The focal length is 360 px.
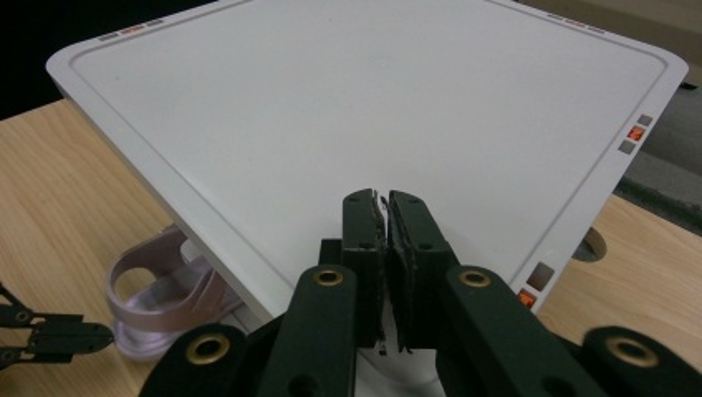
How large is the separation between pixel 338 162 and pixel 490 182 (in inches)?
2.22

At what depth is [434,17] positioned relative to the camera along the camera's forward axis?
0.751ft

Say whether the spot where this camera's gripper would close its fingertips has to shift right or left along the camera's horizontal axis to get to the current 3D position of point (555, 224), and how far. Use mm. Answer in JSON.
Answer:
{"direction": "right", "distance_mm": 58}

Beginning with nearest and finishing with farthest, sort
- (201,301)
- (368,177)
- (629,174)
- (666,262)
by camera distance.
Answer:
(368,177) < (201,301) < (666,262) < (629,174)

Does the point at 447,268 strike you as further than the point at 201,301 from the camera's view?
No

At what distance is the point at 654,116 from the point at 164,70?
9.00 inches

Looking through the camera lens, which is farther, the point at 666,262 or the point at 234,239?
the point at 666,262

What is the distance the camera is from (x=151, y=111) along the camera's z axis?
0.154m

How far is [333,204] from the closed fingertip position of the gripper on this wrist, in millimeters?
18

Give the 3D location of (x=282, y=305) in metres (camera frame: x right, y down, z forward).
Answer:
(-0.018, 0.028, 0.094)

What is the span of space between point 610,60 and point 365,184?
16.9 centimetres

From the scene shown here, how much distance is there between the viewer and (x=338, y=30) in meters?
0.213

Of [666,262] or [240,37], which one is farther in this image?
[666,262]

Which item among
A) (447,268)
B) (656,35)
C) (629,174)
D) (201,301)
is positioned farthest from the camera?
(629,174)

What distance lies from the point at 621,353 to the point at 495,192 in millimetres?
81

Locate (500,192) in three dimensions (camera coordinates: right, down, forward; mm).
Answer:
(53, -2, 128)

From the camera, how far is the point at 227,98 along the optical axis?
0.163 metres

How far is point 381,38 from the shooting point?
20.6 centimetres

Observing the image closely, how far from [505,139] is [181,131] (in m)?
0.133

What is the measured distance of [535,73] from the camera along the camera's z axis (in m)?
0.184

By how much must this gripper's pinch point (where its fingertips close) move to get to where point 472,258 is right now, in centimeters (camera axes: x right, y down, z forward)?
(2.8, 1.2, -0.4)

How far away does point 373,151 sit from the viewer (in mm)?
141

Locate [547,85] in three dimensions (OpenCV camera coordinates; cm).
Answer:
(9.8, -5.6, 17.7)

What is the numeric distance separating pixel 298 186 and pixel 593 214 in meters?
0.099

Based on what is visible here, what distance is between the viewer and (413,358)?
7.6 cm

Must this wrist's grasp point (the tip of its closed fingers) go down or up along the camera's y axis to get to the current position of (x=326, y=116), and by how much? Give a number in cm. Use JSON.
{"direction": "up", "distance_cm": 4.2}

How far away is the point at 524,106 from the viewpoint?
16.4cm
